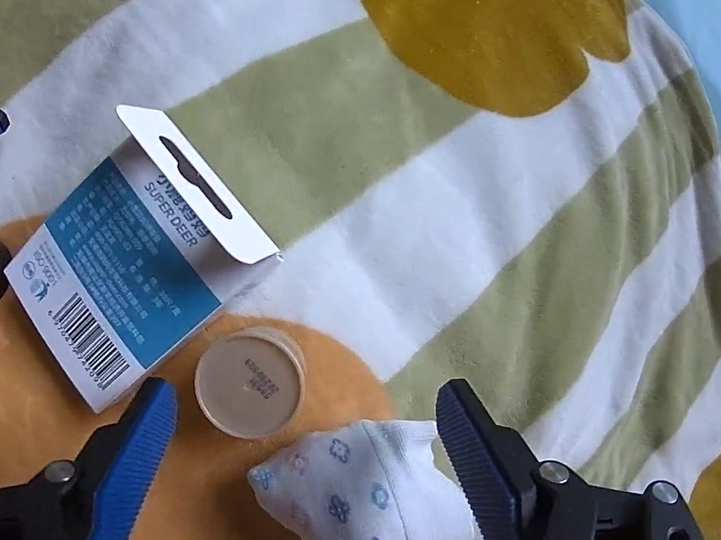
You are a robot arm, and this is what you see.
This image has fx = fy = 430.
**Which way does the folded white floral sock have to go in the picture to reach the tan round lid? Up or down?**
Up

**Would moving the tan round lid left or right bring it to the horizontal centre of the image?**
Right

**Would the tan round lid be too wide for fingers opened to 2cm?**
Yes

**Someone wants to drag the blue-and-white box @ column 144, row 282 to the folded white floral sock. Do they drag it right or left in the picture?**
Right

